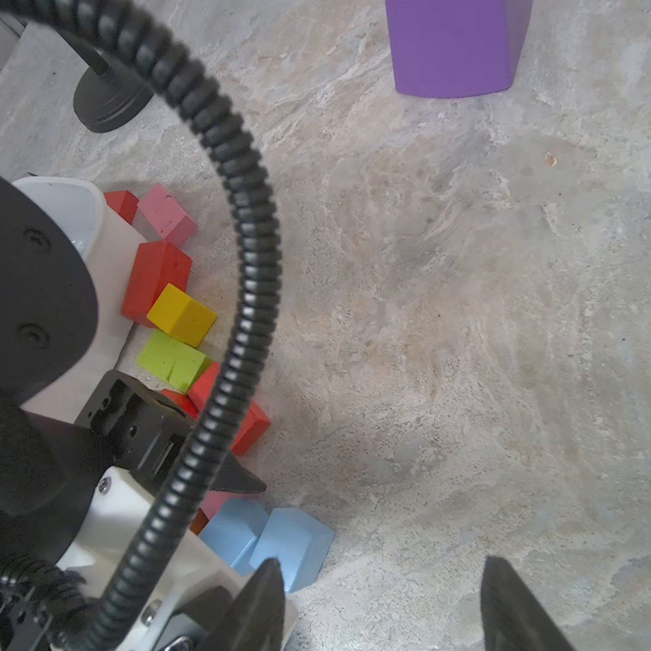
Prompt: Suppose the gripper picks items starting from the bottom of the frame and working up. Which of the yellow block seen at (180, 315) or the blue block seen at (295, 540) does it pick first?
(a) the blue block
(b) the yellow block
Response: a

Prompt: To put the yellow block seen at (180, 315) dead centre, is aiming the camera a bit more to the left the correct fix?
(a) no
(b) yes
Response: b

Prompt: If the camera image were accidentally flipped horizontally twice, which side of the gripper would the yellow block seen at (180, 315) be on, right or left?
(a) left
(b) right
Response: a

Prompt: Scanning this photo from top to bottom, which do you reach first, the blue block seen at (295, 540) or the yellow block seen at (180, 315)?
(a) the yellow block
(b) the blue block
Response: a

